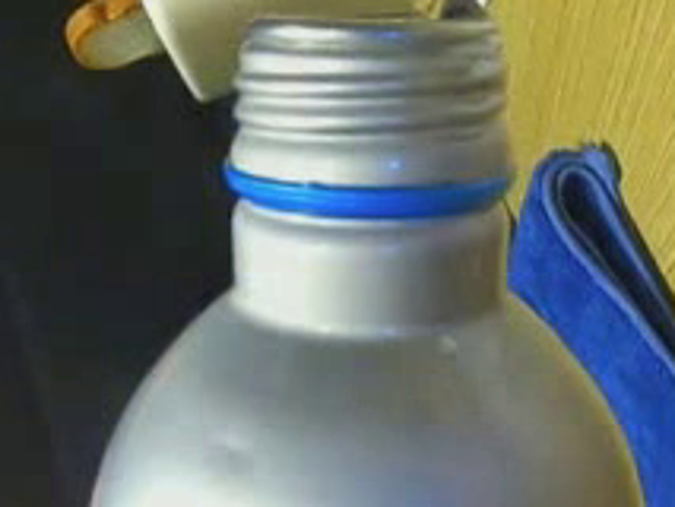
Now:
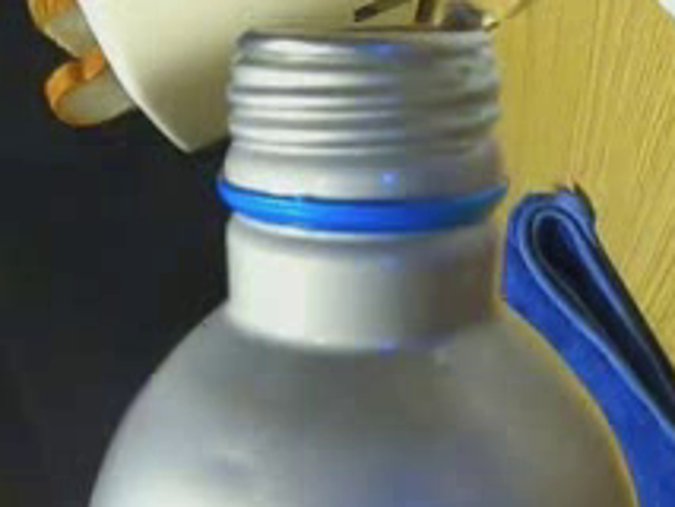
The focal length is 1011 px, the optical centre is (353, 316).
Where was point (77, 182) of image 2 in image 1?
[87, 127]
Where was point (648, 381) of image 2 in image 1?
[668, 341]
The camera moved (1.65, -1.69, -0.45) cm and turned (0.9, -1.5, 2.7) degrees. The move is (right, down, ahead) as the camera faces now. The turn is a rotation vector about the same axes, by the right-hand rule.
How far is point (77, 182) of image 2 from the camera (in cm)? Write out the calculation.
Match in image 1: (87, 127)
Lens distortion: too large to triangulate
Depth by eye: about 54.9 cm
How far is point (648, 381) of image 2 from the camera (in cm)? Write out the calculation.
Match in image 1: (668, 341)
Lens distortion: too large to triangulate
Depth by eye: about 35.7 cm
